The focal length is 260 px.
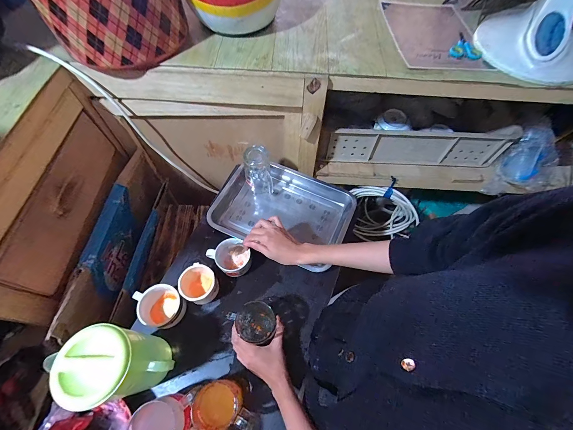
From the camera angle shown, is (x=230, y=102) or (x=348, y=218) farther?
(x=348, y=218)

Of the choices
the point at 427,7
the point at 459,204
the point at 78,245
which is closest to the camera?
the point at 78,245

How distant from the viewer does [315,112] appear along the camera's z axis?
0.64 meters

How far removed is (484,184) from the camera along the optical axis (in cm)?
87.9

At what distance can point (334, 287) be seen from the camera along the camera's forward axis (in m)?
0.64

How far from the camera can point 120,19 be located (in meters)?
0.49

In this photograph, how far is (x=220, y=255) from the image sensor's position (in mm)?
621

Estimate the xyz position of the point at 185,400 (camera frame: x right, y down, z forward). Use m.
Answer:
(-0.177, 0.325, 0.460)

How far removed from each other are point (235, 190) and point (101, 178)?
0.34 metres

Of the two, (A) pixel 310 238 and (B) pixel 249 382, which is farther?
(A) pixel 310 238

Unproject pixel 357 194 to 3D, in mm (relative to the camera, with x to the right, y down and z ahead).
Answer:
(259, -75, 956)

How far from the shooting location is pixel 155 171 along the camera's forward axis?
34.32 inches

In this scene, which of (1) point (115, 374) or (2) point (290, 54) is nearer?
(1) point (115, 374)

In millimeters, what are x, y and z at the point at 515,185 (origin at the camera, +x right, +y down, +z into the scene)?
(741, -96, 849)

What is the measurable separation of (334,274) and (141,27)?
66.3 cm

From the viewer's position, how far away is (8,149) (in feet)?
1.58

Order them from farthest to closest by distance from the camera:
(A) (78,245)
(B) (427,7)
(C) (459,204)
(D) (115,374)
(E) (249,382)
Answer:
1. (C) (459,204)
2. (B) (427,7)
3. (A) (78,245)
4. (E) (249,382)
5. (D) (115,374)

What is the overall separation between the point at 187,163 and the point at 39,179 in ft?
1.25

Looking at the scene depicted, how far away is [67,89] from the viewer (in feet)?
1.95

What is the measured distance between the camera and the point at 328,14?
70.5 cm

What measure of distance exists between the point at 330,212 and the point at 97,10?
640 mm

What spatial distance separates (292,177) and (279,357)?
0.47 meters

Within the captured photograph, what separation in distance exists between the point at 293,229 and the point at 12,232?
0.57 metres
